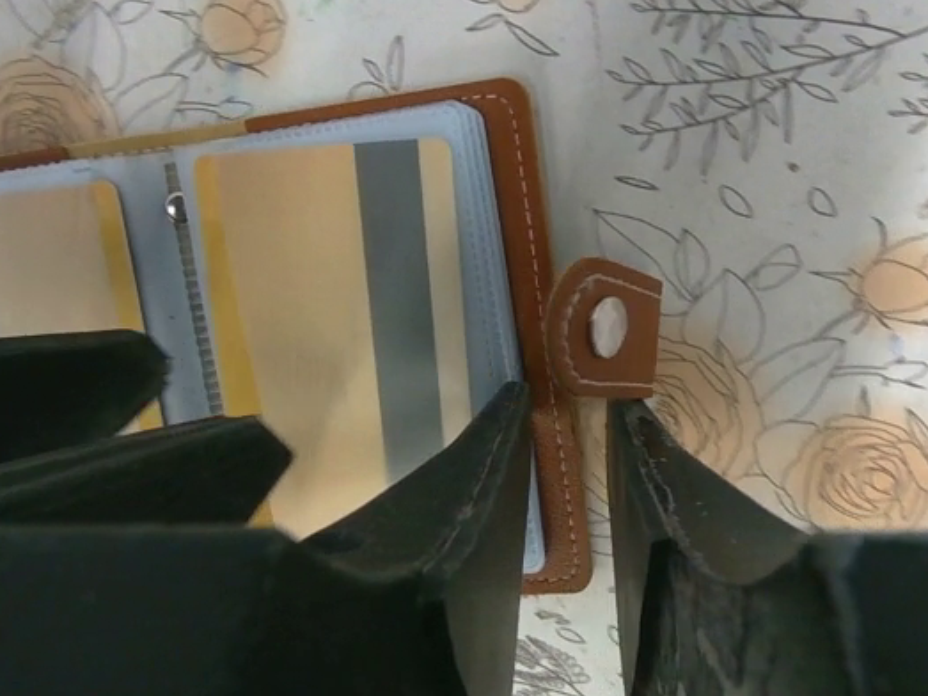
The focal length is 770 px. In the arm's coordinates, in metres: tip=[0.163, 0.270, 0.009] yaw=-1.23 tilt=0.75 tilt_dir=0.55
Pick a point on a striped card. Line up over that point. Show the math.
Striped card: pixel (329, 217)
Where the gripper would land: (572, 400)
Gap right in the image ≈ -0.045 m
Gap up in the image ≈ 0.036 m
Image right, in the arm's axes = (cos(yaw), sin(yaw)) = (cos(-1.23), sin(-1.23)) = (0.334, -0.942)
Image up, in the arm's axes = (-sin(yaw), cos(yaw)) = (0.942, 0.334)
Move = gap right * image right + gap up * image up = -0.045 * (0.334, -0.942) + 0.036 * (0.942, 0.334) = (0.019, 0.054) m
Target = tip + move = (0.163, 0.270) + (0.019, 0.054) = (0.182, 0.324) m
Distance to move = sqrt(0.019^2 + 0.054^2) = 0.057 m
Lined up before the move (within 0.02 m)? 0.057 >= 0.02, so no
